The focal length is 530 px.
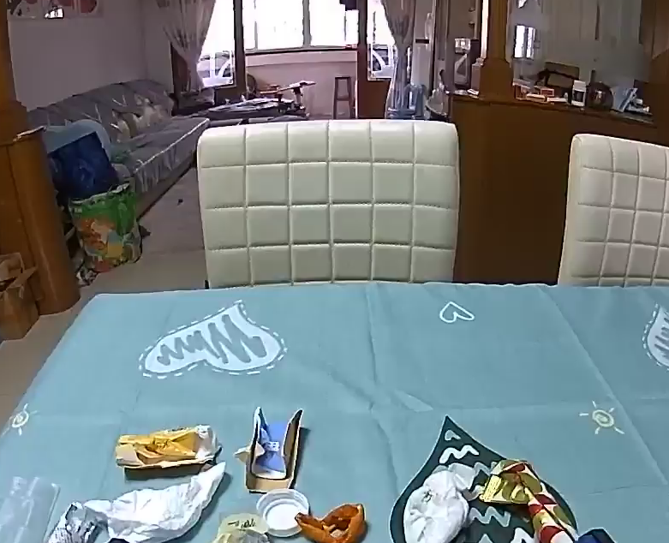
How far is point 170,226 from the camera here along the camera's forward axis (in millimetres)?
3244

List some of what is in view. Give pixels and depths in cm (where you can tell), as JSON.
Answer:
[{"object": "bright curtained window", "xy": [300, 8]}, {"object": "tabletop", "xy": [527, 365], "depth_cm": 54.0}]

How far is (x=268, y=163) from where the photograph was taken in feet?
2.579

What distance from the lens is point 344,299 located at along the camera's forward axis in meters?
0.677

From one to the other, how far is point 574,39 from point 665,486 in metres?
2.331

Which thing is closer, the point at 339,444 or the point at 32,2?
the point at 339,444

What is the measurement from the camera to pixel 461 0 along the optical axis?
4.345m

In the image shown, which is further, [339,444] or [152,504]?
[339,444]

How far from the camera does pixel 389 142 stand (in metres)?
0.777

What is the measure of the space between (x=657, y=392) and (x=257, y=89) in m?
6.064

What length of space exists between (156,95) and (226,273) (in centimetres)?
524.6

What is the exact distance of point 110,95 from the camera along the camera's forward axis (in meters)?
4.535

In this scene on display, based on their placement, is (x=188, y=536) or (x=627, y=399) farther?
(x=627, y=399)

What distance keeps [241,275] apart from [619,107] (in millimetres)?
1935

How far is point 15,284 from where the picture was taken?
2.072 m

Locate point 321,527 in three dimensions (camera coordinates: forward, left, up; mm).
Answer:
(350, 10, -184)

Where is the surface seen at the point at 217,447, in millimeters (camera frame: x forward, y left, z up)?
(429, 103, -149)

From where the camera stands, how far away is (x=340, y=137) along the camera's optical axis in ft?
2.558
